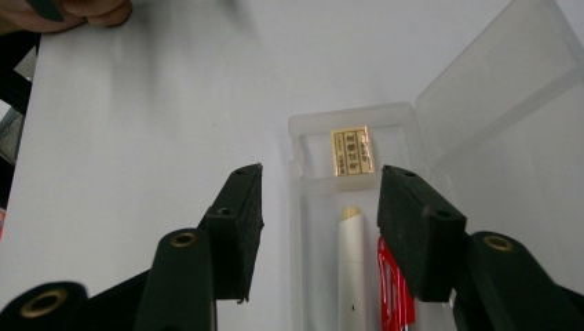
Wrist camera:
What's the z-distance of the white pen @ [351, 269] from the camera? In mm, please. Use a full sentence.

The white pen @ [351, 269] sits 143 millimetres from the camera.

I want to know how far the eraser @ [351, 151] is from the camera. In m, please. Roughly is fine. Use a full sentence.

From the viewpoint of this photo, the eraser @ [351, 151] is 0.17 metres away.

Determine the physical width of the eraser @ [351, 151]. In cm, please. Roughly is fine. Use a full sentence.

In reality, the eraser @ [351, 151] is 2 centimetres wide.

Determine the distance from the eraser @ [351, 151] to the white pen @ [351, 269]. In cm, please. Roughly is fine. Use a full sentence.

The eraser @ [351, 151] and the white pen @ [351, 269] sit about 6 centimetres from each other.

